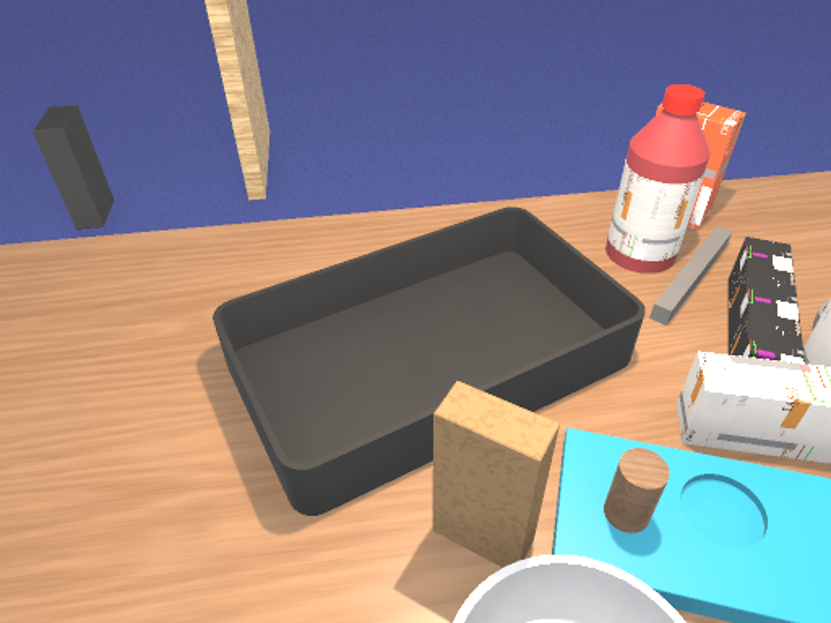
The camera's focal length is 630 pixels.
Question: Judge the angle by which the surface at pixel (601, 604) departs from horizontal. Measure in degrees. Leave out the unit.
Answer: 67

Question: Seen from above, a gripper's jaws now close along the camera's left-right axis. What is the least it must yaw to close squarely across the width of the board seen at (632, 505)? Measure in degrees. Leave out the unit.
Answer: 75

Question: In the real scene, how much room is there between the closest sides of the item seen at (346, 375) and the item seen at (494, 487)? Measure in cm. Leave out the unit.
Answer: 3

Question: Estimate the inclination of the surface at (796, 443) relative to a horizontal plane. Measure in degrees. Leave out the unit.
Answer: 90

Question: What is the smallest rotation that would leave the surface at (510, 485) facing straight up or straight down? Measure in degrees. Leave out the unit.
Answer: 90

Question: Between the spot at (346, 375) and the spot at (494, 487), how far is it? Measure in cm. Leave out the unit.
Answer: 19

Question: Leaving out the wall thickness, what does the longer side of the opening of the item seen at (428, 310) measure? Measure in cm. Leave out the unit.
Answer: 29

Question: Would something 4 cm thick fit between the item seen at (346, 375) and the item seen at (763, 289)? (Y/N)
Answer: Y

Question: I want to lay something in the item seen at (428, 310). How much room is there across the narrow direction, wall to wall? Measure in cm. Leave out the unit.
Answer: 17

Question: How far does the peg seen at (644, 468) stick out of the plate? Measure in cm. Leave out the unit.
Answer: 5

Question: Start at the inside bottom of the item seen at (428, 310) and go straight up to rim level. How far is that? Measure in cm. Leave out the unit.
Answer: 5

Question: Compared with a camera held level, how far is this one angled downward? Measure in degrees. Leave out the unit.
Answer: 42

